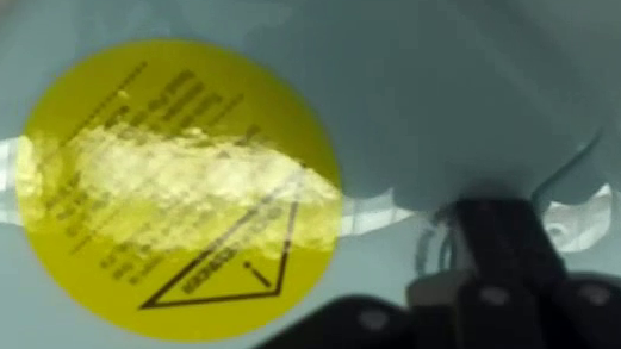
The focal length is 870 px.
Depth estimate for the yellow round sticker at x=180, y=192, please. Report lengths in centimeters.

17.3 cm

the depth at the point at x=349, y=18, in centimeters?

15.8 cm

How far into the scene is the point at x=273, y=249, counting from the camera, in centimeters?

17.6 cm

